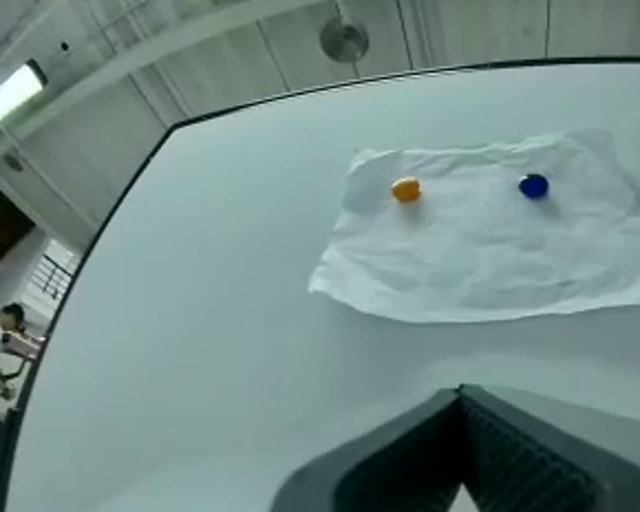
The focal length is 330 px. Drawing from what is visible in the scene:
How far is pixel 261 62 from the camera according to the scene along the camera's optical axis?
1.734 m

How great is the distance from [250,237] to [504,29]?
165.7 centimetres

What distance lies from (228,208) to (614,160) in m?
0.461

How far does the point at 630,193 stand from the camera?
0.214 m

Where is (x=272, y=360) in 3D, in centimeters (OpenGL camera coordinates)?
(-4.2, -8.7, -29.3)

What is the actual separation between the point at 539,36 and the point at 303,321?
70.18 inches

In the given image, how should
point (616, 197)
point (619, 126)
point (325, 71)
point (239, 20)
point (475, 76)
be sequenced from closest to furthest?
point (616, 197), point (619, 126), point (475, 76), point (239, 20), point (325, 71)

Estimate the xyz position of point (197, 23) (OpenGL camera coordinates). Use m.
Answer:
(-0.684, 1.090, -1.508)

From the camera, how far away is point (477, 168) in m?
0.313

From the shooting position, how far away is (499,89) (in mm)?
381

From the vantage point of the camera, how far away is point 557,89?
0.336m

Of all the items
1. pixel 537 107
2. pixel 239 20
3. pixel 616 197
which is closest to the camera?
pixel 616 197

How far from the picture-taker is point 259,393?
281mm

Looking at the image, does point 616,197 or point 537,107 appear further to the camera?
point 537,107

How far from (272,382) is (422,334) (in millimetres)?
129

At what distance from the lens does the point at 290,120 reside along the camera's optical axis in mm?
526

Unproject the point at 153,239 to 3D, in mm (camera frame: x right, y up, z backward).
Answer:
(-231, 19, -482)

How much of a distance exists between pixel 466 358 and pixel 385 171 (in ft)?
0.746

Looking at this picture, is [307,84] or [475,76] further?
[307,84]

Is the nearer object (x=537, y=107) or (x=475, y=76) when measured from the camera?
(x=537, y=107)

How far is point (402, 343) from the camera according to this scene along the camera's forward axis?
0.819 feet

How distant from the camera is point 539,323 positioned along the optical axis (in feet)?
0.675

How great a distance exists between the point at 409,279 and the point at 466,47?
166.7 cm
